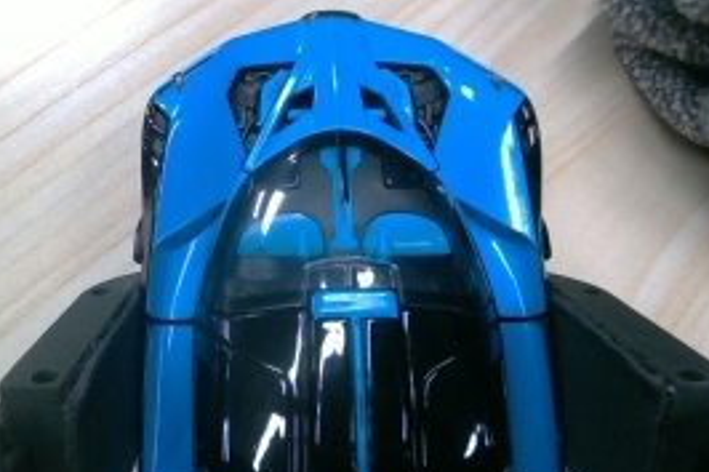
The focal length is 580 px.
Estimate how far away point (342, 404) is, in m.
0.072
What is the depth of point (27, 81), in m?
0.142
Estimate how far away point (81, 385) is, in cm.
6.5
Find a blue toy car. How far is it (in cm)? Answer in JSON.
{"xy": [350, 470], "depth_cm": 7.0}
